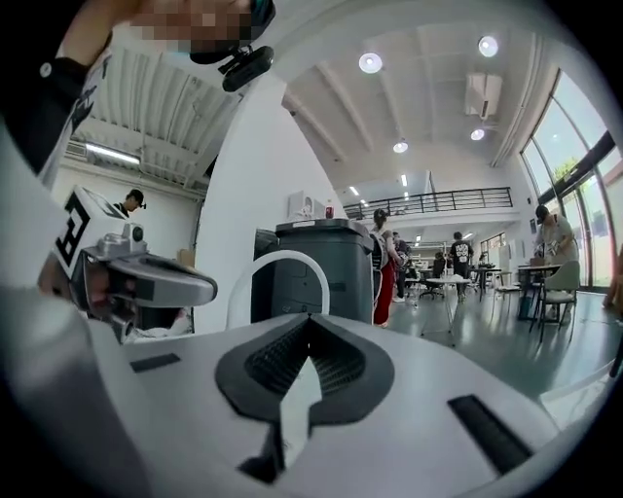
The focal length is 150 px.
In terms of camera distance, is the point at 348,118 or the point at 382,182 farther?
the point at 382,182

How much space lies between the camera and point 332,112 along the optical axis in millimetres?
3903

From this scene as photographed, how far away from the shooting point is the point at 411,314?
209.9cm

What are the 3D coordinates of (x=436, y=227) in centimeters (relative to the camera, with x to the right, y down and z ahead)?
(431.2, -56.8, 414.9)

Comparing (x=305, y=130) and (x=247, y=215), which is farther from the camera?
(x=305, y=130)

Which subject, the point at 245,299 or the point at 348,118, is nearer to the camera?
the point at 245,299

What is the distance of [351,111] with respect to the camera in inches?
145.88

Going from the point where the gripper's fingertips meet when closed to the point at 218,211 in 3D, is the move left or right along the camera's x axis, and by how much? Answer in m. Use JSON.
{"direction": "left", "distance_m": 0.412}

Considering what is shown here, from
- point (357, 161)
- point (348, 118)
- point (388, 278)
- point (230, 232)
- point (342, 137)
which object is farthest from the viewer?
point (357, 161)

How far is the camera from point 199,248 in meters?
0.527

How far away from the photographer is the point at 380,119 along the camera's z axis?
3790mm

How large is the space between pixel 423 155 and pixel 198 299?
6.612 meters

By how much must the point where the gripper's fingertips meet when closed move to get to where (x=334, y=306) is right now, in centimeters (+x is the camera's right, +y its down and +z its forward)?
(11.5, 25.0, 55.5)

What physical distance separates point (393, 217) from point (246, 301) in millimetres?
5636

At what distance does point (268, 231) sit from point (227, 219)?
56.4 cm

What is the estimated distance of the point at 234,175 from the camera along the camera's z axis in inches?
25.28

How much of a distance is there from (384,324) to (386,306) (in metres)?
0.247

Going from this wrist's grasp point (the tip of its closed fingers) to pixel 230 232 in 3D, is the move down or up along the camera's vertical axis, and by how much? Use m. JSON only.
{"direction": "up", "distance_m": 0.103}

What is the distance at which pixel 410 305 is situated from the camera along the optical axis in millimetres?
2613

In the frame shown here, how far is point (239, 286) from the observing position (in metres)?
0.205

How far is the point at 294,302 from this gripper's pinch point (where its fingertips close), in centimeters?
70.6

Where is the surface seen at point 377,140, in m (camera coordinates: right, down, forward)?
(2.547, -4.016, 4.735)

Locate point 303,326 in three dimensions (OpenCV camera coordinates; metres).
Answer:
(-0.006, 0.059, 0.096)

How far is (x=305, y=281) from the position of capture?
0.741m

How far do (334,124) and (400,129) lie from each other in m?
2.326

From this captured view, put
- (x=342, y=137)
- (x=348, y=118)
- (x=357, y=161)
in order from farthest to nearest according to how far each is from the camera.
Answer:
1. (x=357, y=161)
2. (x=342, y=137)
3. (x=348, y=118)
